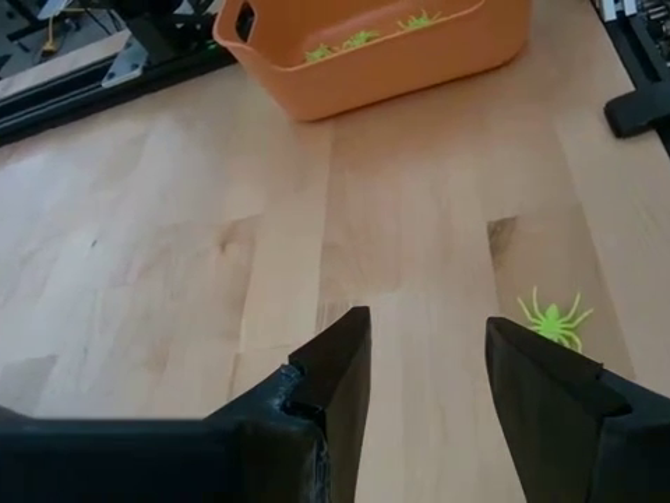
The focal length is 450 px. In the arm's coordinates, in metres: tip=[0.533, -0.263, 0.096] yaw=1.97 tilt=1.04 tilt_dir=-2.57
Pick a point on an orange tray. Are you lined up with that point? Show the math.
Orange tray: at (369, 50)
Going straight down, the gripper lands at: (479, 441)
Gap right in the image ≈ -0.031 m
Gap up in the image ≈ 0.220 m
Image right, in the arm's axes = (cos(yaw), sin(yaw)) = (cos(1.97), sin(1.97)) = (-0.389, 0.921)
Image up, in the arm's axes = (-sin(yaw), cos(yaw)) = (-0.921, -0.389)
Move = gap right * image right + gap up * image up = -0.031 * (-0.389, 0.921) + 0.220 * (-0.921, -0.389) = (-0.191, -0.114) m
Goal = tip + move = (0.533, -0.263) + (-0.191, -0.114) = (0.342, -0.377) m
Distance to move = sqrt((-0.191)^2 + (-0.114)^2) = 0.222 m
Lined up (within 0.02 m)? 0.222 >= 0.02, so no
